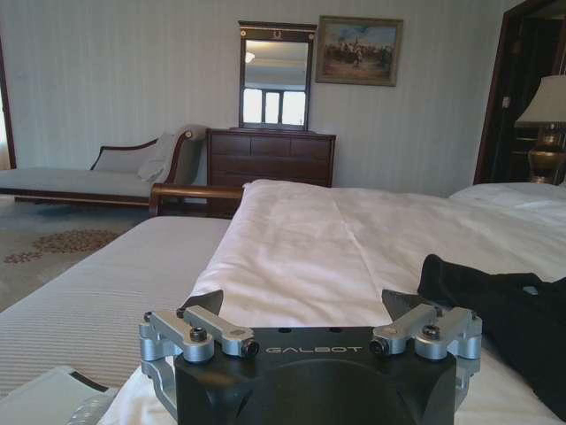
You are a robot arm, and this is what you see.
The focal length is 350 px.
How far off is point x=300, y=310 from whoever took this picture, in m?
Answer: approximately 0.48 m
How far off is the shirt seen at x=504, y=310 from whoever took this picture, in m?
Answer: approximately 0.40 m
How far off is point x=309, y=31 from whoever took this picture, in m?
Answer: approximately 3.27 m
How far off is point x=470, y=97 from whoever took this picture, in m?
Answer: approximately 3.47 m
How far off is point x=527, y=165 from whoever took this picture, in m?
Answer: approximately 3.36 m
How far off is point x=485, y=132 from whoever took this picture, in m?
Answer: approximately 3.44 m
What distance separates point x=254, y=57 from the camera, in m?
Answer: approximately 3.35 m
